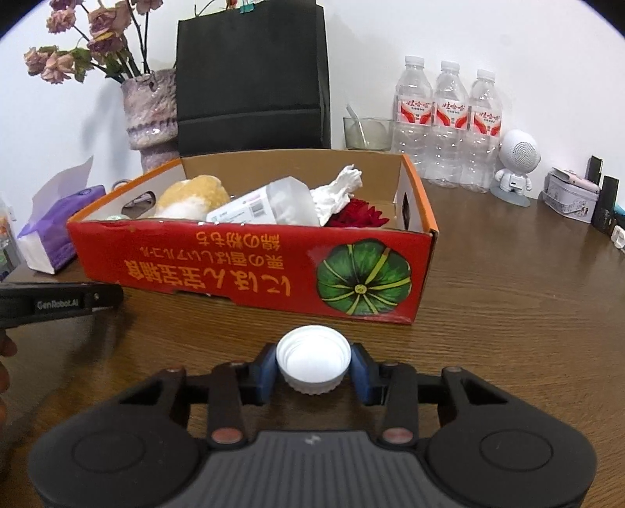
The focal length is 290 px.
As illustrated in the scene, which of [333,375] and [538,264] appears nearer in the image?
[333,375]

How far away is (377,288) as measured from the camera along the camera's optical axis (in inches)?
6.95

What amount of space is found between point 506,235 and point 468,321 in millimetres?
193

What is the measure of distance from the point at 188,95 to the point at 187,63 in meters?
0.06

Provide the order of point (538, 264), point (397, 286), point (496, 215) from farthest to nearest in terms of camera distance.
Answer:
1. point (496, 215)
2. point (538, 264)
3. point (397, 286)

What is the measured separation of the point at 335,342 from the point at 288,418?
4.9cm

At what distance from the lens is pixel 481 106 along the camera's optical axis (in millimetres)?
354

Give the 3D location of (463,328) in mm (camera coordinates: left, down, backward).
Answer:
(-108, 33, -189)

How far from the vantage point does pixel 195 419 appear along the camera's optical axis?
129mm

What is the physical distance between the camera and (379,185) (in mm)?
358

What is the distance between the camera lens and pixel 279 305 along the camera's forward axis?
20.6 centimetres

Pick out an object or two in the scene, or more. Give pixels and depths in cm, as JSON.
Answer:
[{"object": "plastic packet", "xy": [266, 206], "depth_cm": 20.2}, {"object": "red flower", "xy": [358, 218], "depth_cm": 26.0}, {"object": "red cardboard box", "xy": [250, 265], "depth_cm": 18.6}, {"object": "wooden table", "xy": [508, 313], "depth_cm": 19.8}, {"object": "white bottle cap", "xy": [313, 362], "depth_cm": 13.5}]

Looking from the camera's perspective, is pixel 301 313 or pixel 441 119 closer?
pixel 301 313

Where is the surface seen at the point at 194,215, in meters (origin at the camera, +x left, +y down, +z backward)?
(0.106, -0.059, -0.238)

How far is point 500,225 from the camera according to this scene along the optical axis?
1.094 feet

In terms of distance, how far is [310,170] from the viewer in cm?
36.4

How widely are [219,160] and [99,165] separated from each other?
0.56 meters

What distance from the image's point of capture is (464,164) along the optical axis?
16.89 inches
